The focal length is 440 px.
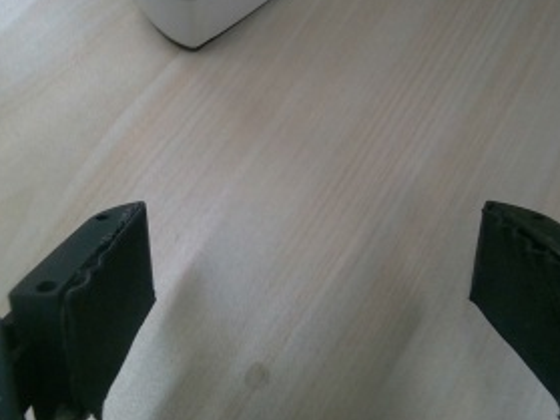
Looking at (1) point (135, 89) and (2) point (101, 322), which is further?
(1) point (135, 89)

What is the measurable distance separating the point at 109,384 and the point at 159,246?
52 millimetres

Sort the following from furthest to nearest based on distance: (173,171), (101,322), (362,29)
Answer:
(362,29)
(173,171)
(101,322)

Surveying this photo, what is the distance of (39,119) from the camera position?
0.138m

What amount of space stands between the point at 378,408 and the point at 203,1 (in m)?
0.125

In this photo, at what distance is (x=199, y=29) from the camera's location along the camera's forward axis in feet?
0.458

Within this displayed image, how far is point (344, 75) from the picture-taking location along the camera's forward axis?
0.480 ft

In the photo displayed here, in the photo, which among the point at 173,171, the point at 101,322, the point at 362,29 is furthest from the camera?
the point at 362,29

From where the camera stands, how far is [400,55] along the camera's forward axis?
0.150 metres

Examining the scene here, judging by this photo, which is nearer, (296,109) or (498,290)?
(498,290)

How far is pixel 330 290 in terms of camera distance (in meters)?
0.120

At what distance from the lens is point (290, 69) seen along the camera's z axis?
146 mm

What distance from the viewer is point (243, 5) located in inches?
5.76

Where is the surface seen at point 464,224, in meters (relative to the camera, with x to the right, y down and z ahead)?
(0.053, 0.004, 0.127)

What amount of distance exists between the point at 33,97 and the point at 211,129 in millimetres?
62

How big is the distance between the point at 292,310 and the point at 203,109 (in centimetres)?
6.9

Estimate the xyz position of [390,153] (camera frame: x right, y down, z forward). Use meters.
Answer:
(0.034, -0.017, 0.135)

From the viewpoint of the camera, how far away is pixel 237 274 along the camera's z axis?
4.77 inches

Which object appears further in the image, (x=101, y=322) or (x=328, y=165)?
(x=328, y=165)

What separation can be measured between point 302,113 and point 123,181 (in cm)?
6.0

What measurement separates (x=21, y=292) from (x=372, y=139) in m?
0.106

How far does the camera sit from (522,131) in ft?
0.455

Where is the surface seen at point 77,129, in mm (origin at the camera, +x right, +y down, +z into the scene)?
(-65, -26, 137)
